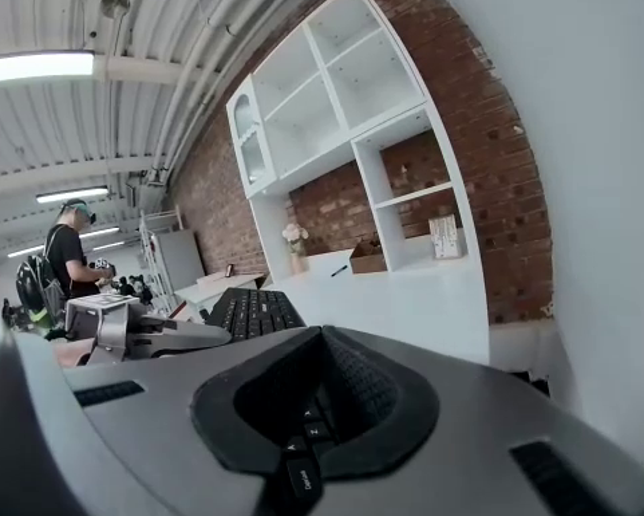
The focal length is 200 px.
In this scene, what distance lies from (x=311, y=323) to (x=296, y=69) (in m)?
1.255

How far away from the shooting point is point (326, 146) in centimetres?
95.8

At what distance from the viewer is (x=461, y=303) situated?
394 millimetres

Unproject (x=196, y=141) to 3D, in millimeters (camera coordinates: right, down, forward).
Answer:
(-1708, -1514, 2164)

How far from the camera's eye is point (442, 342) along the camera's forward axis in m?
0.317

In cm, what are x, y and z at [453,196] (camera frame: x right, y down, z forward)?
(56.1, -24.7, 74.3)

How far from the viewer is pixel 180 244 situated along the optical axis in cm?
262.0

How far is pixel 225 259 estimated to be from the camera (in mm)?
2302

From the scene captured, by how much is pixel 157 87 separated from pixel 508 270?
3.304 meters

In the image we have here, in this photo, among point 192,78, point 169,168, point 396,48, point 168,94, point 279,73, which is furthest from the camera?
point 169,168

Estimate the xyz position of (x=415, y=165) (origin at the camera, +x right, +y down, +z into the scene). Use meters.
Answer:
(0.425, -0.405, 0.797)

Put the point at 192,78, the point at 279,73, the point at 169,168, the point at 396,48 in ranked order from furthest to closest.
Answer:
the point at 169,168, the point at 192,78, the point at 279,73, the point at 396,48

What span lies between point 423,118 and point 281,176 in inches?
25.78

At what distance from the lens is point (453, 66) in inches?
20.92

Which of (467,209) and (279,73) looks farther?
(279,73)

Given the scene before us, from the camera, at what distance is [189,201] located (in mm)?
2715

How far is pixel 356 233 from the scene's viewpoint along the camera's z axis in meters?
1.100

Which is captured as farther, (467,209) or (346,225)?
(346,225)

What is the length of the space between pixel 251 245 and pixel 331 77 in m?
1.545

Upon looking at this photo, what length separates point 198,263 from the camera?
278.9 cm

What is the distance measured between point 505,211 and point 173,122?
10.722 ft

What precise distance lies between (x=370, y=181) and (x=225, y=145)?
1766mm

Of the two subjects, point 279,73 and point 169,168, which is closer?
point 279,73
